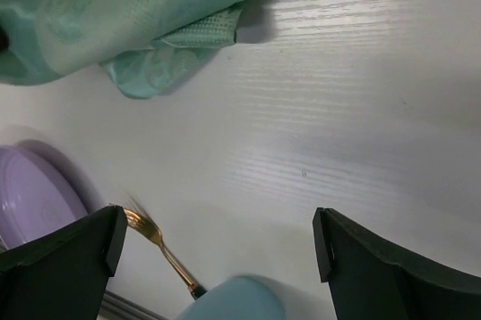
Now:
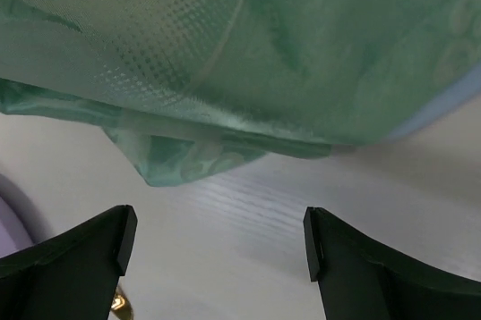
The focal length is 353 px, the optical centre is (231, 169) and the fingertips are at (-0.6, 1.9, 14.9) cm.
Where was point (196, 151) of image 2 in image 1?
[153, 54]
